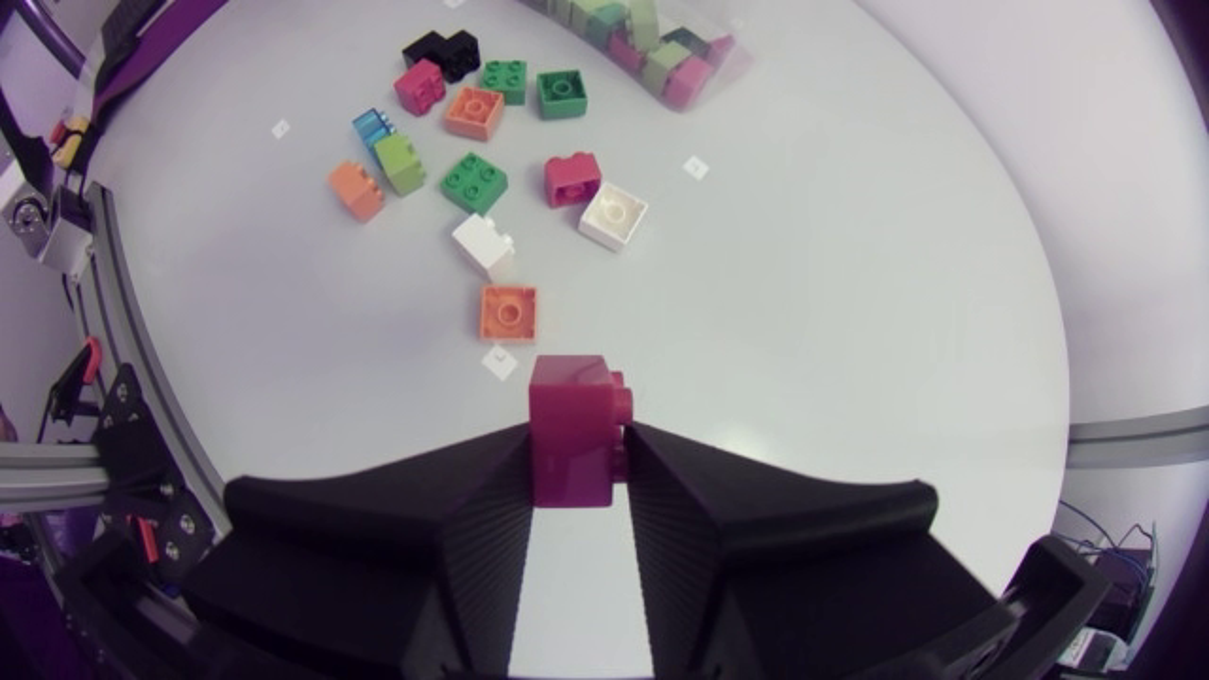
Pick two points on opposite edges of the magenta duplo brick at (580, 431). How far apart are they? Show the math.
Real size ~ 2.1 cm
Edge pixels: (529, 431), (622, 431)
Size in pixels = 622 - 529 = 93 px
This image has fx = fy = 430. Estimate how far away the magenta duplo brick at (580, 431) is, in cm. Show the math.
Distance from the camera = focal length * real size / size in pixels = 430 * 2.1 / 93 = 9.7 cm
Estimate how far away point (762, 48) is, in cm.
33.4
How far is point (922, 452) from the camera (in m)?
0.27
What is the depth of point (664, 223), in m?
0.28
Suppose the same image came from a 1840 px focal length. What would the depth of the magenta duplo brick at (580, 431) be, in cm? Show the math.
Distance from the camera = focal length * real size / size in pixels = 1840 * 2.1 / 93 = 41.5 cm
